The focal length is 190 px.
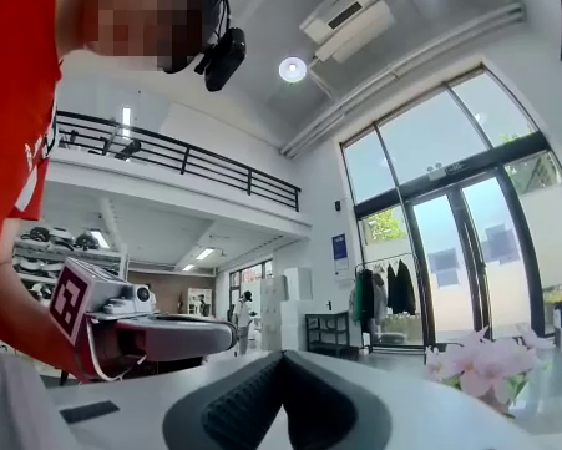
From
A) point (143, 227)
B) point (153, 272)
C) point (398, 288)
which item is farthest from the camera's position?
point (153, 272)

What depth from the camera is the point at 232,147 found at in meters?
3.475

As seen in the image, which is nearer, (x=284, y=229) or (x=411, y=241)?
(x=411, y=241)

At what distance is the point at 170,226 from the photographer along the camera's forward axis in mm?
3184

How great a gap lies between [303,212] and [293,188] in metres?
0.546

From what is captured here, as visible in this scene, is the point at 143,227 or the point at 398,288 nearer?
the point at 398,288

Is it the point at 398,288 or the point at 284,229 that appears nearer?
the point at 398,288

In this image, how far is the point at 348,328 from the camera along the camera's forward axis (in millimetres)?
2423

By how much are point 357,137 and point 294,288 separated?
3.259 meters

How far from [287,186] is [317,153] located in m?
1.009

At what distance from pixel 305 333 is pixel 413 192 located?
286.7 centimetres

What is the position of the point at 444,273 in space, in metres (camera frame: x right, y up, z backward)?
(2.213, -0.595, -1.981)

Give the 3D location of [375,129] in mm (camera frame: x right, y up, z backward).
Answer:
(1802, 1906, -3270)

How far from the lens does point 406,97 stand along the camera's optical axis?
2.696 meters

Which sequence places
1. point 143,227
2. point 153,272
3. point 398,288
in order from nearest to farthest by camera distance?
point 398,288
point 143,227
point 153,272

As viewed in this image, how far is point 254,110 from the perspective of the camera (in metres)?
3.989

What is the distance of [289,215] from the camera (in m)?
3.399

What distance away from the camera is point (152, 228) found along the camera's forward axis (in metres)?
3.203

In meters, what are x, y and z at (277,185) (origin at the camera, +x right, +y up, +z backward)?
(-0.078, 0.816, -3.828)

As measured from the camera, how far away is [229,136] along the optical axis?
11.650 feet

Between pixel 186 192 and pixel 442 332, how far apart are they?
156.94 inches

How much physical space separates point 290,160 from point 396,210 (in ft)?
8.814

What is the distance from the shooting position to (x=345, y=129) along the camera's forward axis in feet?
11.408
